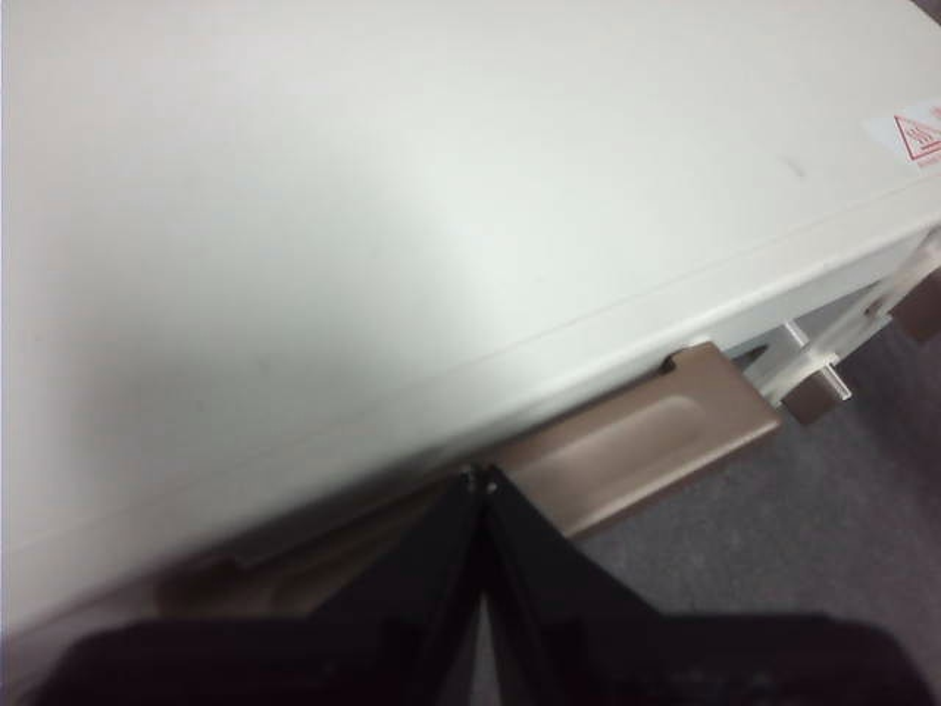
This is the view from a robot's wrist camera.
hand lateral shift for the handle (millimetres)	right 37
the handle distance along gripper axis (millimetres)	30
